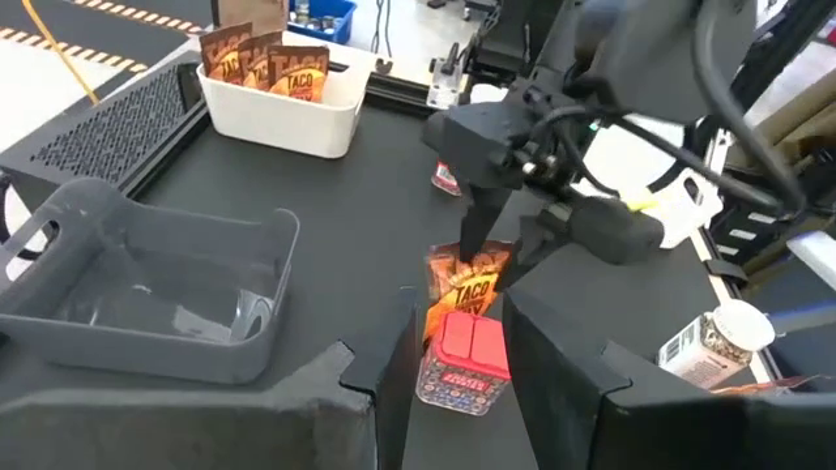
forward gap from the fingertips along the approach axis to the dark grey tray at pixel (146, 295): 25 cm
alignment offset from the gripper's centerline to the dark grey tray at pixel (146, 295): left: 26 cm, down: 12 cm
